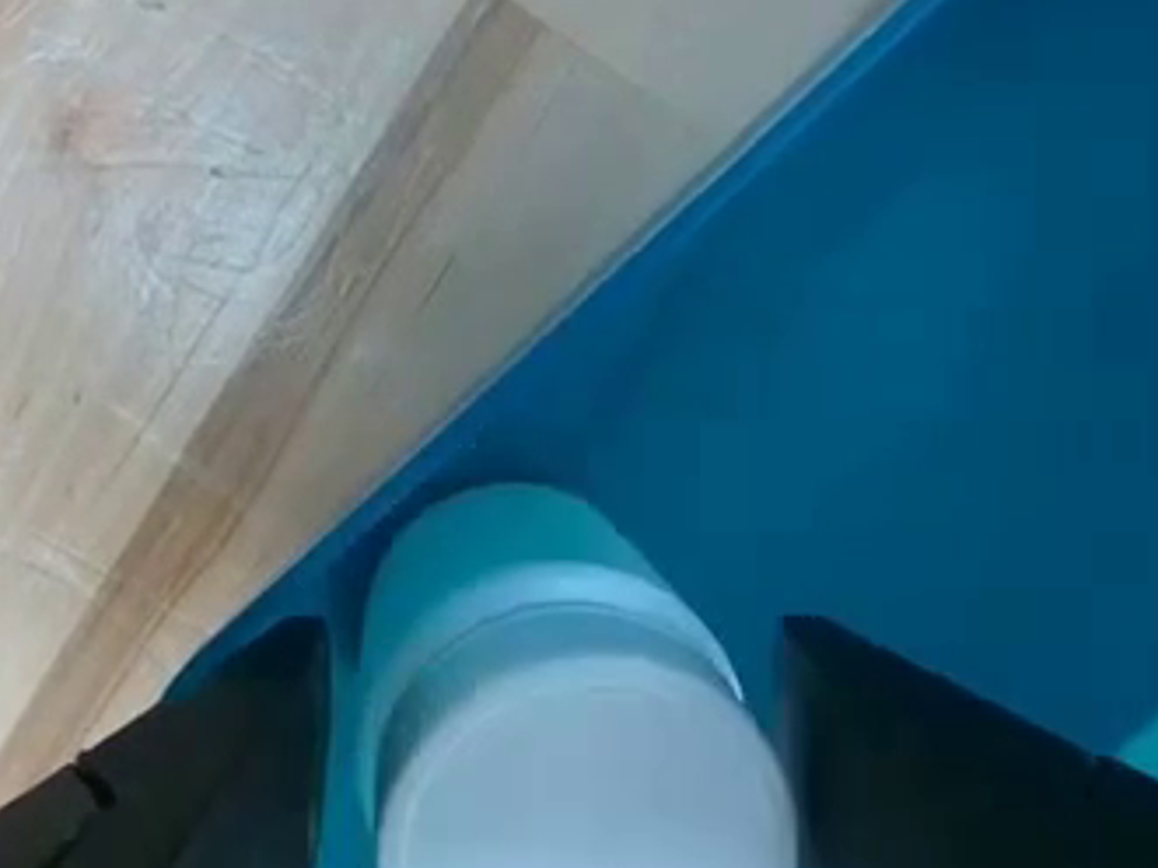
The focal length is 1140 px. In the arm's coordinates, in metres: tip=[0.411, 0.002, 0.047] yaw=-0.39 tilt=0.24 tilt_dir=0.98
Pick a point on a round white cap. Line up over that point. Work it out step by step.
Round white cap: pixel (575, 806)
Spot straight below the gripper: (575, 679)
Offset right in the picture ~ -0.004 m
Offset up in the picture ~ 0.000 m
Picture right, in the arm's axes = (cos(yaw), sin(yaw)) = (cos(-0.39), sin(-0.39)) = (0.925, -0.380)
Picture up, in the arm's axes = (-sin(yaw), cos(yaw)) = (0.380, 0.925)
Move = offset right * picture right + offset up * picture up = -0.004 * (0.925, -0.380) + 0.000 * (0.380, 0.925) = (-0.004, 0.002) m
Target = tip + move = (0.411, 0.002) + (-0.004, 0.002) = (0.407, 0.004) m
Length of the move = sqrt((-0.004)**2 + 0.002**2) = 0.004 m
Lined up before the move (within 0.02 m)? 0.004 < 0.02, so yes
